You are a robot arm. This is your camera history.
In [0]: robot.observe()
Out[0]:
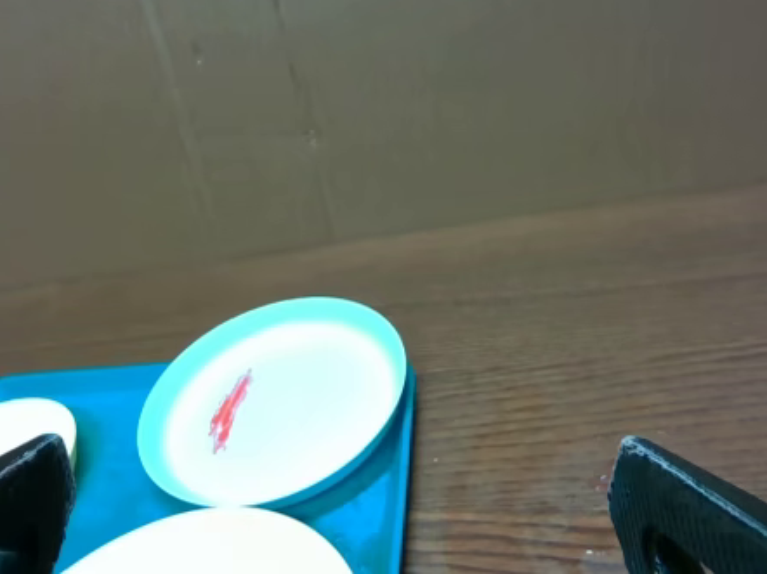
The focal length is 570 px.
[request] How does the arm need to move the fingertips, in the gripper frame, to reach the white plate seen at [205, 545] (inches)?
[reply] The hand-frame displacement from the fingertips to the white plate seen at [205, 545] is 2.8 inches to the left, 7.4 inches down and 5.2 inches forward.
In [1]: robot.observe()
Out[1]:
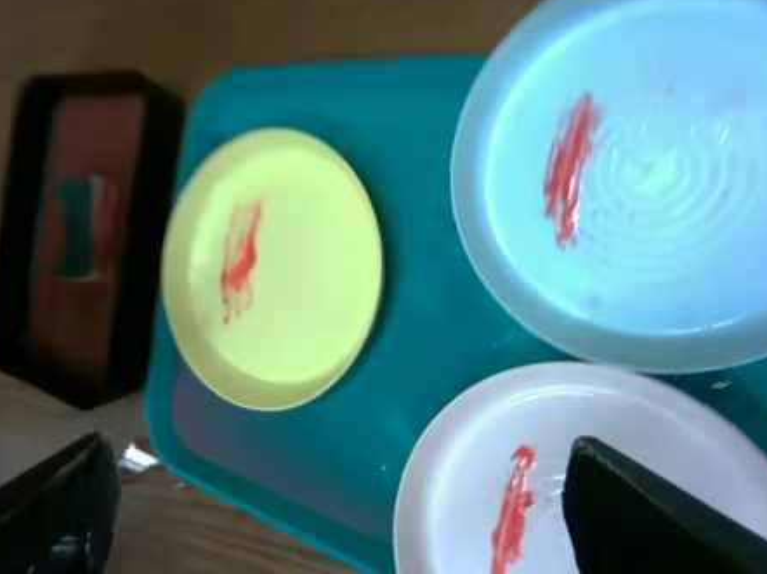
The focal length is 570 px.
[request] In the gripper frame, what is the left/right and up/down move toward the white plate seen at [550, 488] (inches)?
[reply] Lining the jaws up with the white plate seen at [550, 488] requires a translation of 4.1 inches to the right and 5.9 inches down.
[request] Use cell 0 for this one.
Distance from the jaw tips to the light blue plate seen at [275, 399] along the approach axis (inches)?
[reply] The light blue plate seen at [275, 399] lies ahead of the gripper tips, along the gripper axis, by 9.8 inches.
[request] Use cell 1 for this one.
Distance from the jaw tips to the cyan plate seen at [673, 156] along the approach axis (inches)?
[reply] Along the gripper's pointing direction, the cyan plate seen at [673, 156] lies ahead of the fingertips by 7.4 inches.
